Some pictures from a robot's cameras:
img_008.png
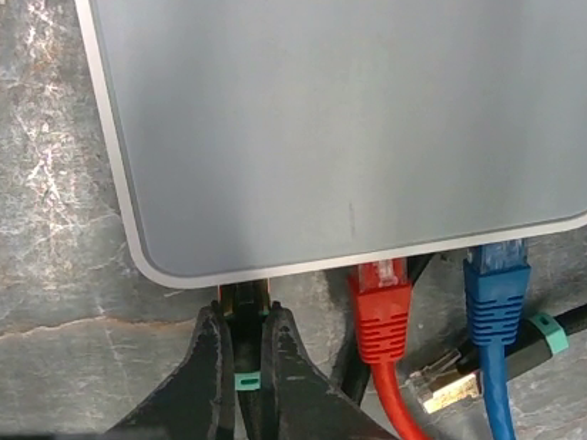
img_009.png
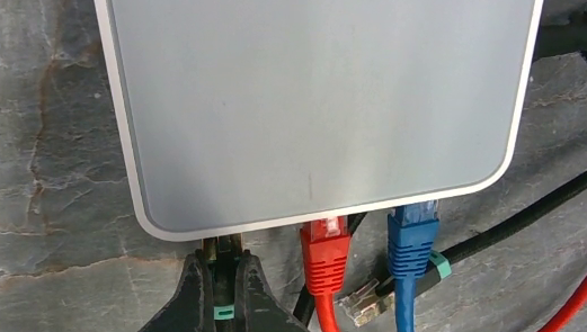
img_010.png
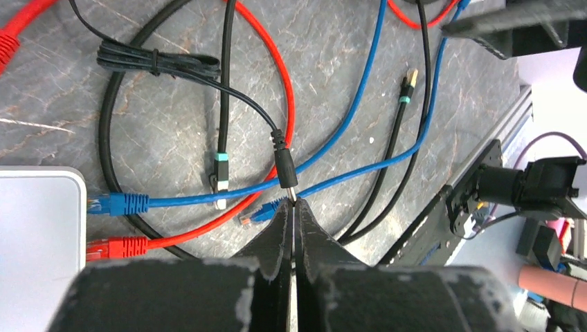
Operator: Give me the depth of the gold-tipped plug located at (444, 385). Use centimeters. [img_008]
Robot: Around 16.9cm
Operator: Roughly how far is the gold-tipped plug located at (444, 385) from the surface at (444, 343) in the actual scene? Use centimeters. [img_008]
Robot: Around 1.2cm
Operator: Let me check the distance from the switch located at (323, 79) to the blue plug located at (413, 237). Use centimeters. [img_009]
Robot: Around 6.3cm
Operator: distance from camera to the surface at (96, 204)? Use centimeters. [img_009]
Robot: Around 13.6cm
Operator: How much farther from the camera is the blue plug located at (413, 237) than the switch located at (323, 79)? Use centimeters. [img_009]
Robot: Around 3.6cm
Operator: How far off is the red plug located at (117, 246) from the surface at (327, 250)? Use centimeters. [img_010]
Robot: Around 15.7cm
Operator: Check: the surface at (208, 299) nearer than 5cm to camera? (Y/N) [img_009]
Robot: N
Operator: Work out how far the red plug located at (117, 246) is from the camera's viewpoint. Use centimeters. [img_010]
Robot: Around 18.2cm
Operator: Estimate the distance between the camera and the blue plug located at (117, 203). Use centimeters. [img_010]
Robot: Around 17.9cm
